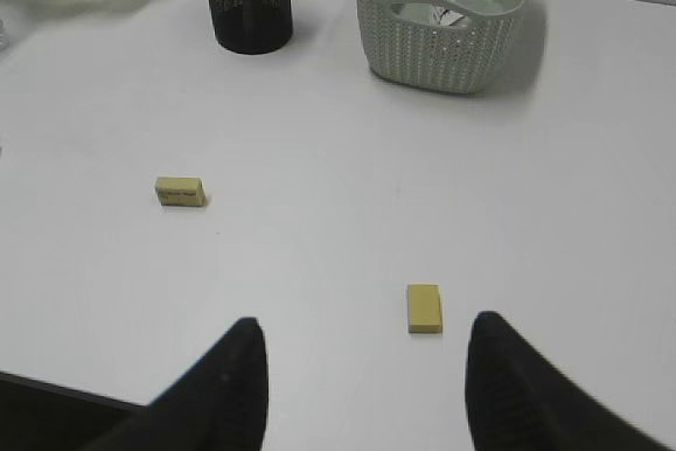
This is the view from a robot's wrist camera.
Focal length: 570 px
State the lateral offset of the small yellowish eraser seen at 424,302 with respect to the gripper tips. (in cm)
3.9 cm right.
How much approach distance remains between the fingertips and the small yellowish eraser seen at 424,302 (cm)?
22.5 cm.
